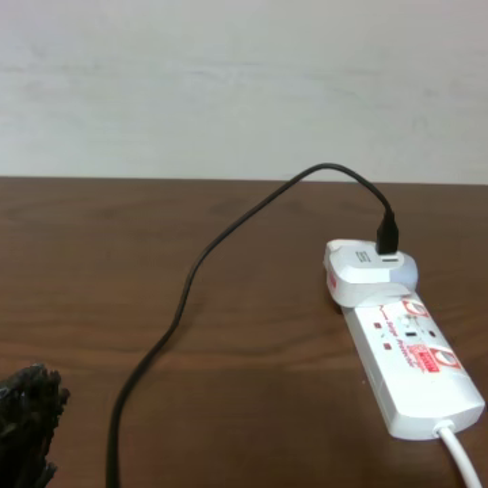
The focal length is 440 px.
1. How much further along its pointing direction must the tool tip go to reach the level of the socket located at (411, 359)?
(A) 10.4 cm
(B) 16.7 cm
B
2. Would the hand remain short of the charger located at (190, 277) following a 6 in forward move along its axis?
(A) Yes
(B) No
A
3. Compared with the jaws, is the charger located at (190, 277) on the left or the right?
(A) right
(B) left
B
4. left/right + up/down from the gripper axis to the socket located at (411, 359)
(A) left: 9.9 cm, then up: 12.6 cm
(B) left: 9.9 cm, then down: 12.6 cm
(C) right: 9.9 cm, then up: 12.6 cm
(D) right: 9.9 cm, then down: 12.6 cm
D
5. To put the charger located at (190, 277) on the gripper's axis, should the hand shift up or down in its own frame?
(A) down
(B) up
A
